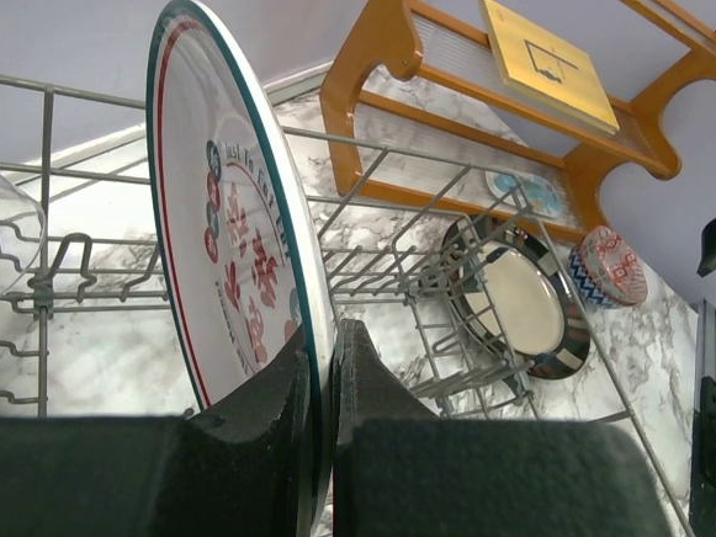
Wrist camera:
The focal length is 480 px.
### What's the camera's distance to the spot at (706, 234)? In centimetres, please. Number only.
49.2

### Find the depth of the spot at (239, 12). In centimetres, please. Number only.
46.6

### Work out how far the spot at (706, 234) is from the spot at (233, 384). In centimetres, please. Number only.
50.6

